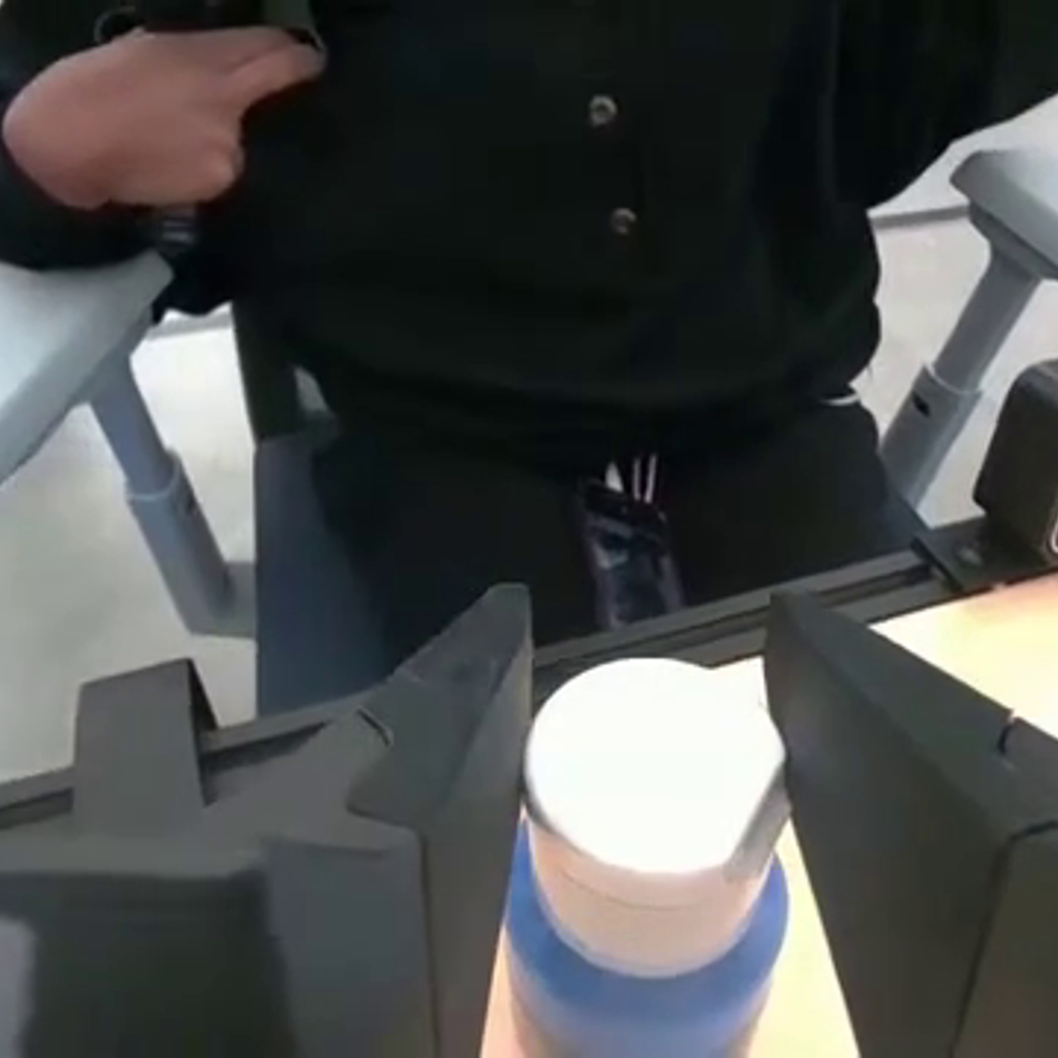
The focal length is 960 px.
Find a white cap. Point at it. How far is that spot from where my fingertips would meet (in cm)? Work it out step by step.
Where the fingertips would meet: at (667, 695), depth ≈ 10.9 cm
White cap: at (656, 750), depth ≈ 9.6 cm
Forward = object depth - fingertip depth = 9.6 - 10.9 = -1.3 cm
Right of the fingertips ≈ -0.2 cm
Down from the fingertips ≈ 0.3 cm
Distance = sqrt(forward^2 + right^2 + down^2) = sqrt((-1.3)^2 + (-0.2)^2 + 0.3^2) = 1.3 cm
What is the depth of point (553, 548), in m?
0.599
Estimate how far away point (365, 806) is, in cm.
6.1
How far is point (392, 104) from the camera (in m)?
0.479
